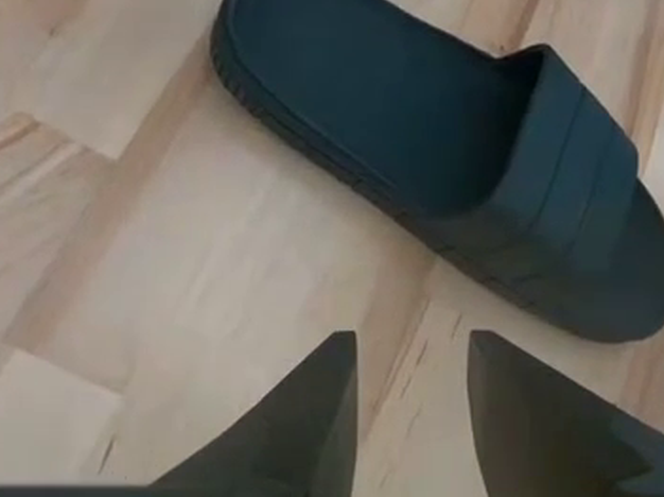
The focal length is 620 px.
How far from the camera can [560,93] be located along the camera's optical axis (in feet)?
0.80

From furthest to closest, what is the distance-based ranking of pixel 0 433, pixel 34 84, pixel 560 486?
pixel 34 84
pixel 0 433
pixel 560 486

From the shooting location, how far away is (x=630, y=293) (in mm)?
265

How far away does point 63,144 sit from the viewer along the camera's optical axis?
244mm

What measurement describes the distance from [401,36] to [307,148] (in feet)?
0.22

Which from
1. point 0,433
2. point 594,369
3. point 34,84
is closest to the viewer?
point 0,433

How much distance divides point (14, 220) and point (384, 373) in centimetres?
15.5

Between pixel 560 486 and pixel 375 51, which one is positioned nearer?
pixel 560 486

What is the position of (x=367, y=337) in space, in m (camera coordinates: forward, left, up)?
(0.259, -0.015, -0.037)

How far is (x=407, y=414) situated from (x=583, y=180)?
12.0 cm

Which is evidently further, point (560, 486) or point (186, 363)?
point (186, 363)

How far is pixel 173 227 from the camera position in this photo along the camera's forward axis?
0.25m

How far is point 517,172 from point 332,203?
8.2 cm

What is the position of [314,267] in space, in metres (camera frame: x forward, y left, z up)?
(0.260, 0.007, -0.008)

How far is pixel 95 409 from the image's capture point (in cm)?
22.4

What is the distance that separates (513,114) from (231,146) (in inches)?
4.91

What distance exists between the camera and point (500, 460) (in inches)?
3.44

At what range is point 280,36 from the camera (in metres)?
0.25

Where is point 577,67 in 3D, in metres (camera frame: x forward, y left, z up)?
(0.330, -0.135, 0.100)

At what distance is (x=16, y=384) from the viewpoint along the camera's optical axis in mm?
219

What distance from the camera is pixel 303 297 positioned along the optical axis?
0.838 feet

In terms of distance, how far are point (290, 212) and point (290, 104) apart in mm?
45

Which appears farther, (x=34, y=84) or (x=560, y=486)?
(x=34, y=84)
